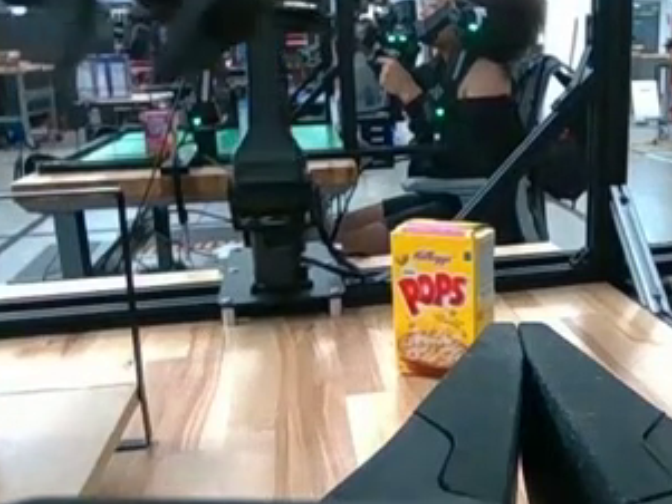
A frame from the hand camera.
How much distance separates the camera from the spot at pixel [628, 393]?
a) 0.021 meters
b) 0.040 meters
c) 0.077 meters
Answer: c
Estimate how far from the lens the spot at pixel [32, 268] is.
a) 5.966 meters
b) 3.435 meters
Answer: b
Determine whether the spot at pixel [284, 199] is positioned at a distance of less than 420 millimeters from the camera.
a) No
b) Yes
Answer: a
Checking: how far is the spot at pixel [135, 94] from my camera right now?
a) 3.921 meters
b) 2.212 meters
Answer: b
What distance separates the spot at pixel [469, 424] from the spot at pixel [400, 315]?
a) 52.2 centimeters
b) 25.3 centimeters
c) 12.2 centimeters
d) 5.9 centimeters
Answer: a
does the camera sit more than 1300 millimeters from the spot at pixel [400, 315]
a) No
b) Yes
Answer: a
